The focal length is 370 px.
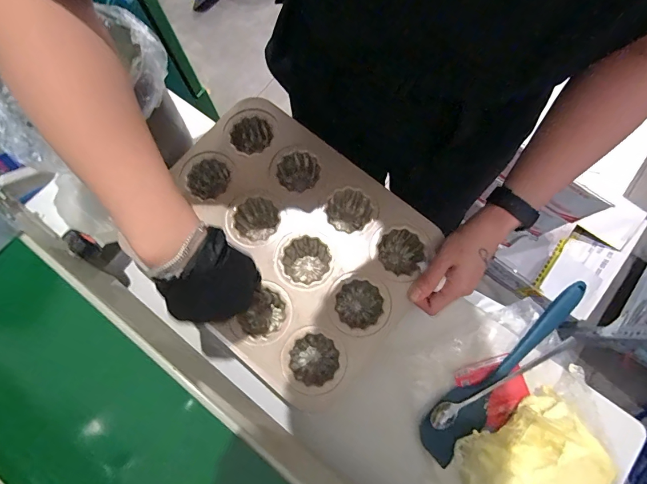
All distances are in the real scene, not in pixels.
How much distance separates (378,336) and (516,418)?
6.70 inches

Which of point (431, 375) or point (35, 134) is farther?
point (431, 375)

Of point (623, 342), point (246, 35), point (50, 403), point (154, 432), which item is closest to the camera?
point (50, 403)

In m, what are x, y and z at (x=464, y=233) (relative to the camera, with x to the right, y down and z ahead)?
(0.153, -0.010, 0.402)

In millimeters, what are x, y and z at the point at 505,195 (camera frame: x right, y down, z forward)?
(195, -50, 396)

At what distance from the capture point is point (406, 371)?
0.425 m

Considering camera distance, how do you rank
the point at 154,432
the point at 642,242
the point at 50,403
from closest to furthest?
the point at 50,403 → the point at 154,432 → the point at 642,242

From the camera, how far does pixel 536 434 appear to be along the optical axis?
0.382 metres

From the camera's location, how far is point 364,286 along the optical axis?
459 mm

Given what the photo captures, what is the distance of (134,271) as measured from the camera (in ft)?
1.556

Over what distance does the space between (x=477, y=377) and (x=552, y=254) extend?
84.9 centimetres

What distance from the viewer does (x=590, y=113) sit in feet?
1.141

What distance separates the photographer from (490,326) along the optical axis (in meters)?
0.453

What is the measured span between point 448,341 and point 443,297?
0.249 feet

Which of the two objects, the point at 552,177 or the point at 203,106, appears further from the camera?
the point at 203,106

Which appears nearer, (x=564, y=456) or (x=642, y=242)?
(x=564, y=456)

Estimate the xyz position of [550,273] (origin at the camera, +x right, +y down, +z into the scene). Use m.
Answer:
(0.683, 0.094, 1.113)

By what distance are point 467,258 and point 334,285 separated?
0.482 ft

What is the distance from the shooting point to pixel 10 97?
34.1 cm

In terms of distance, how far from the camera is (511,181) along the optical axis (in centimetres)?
39.6

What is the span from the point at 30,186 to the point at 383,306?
47.5 centimetres

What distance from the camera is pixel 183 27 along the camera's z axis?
1.351 meters

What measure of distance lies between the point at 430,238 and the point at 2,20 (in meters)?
0.400
